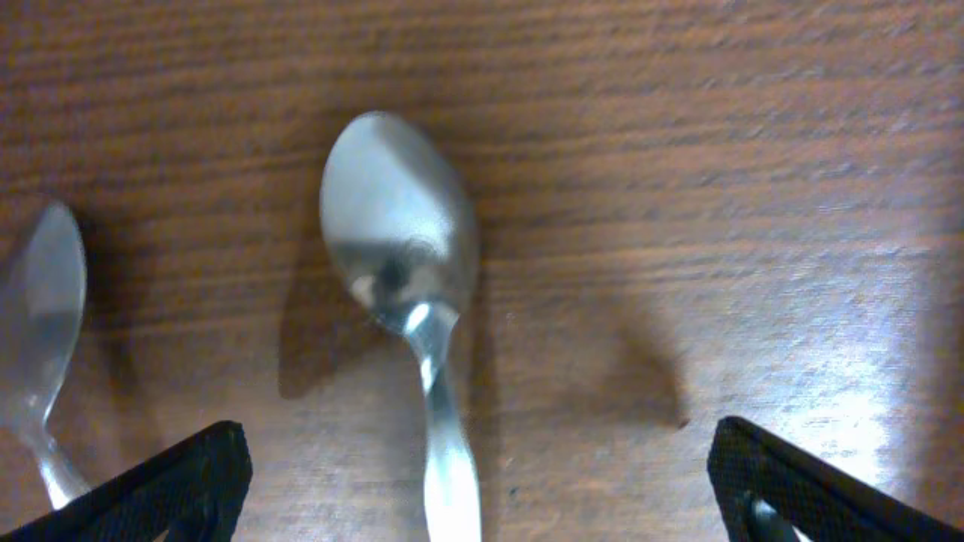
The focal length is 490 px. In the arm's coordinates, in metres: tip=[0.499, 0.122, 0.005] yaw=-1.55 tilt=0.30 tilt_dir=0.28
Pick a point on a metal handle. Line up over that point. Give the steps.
Metal handle: pixel (65, 484)
Going straight down, the gripper lands at: (484, 418)
Offset right in the image ≈ -0.095 m
Offset up in the image ≈ -0.019 m
Image right, in the arm's axes = (cos(yaw), sin(yaw)) = (cos(-1.55), sin(-1.55)) = (0.021, -1.000)
Image up, in the arm's axes = (-sin(yaw), cos(yaw)) = (1.000, 0.021)
Move = offset right × image right + offset up × image up = -0.095 × (0.021, -1.000) + (-0.019) × (1.000, 0.021) = (-0.021, 0.095) m
Goal = tip + move = (0.499, 0.122) + (-0.021, 0.095) = (0.478, 0.217) m
Distance to move = √((-0.021)² + 0.095²) = 0.097 m
Already lined up (within 0.02 m)? 0.097 ≥ 0.02, so no
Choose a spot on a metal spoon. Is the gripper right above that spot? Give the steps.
Metal spoon: pixel (45, 271)
Going straight down, the gripper lands at: (484, 418)
Offset right in the image ≈ -0.090 m
Offset up in the image ≈ 0.032 m
Image right, in the arm's axes = (cos(yaw), sin(yaw)) = (cos(-1.55), sin(-1.55)) = (0.021, -1.000)
Image up, in the arm's axes = (-sin(yaw), cos(yaw)) = (1.000, 0.021)
Move = offset right × image right + offset up × image up = -0.090 × (0.021, -1.000) + 0.032 × (1.000, 0.021) = (0.030, 0.091) m
Goal = tip + move = (0.499, 0.122) + (0.030, 0.091) = (0.529, 0.213) m
Distance to move = √(0.030² + 0.091²) = 0.096 m
Lined up (within 0.02 m)? 0.096 ≥ 0.02, so no
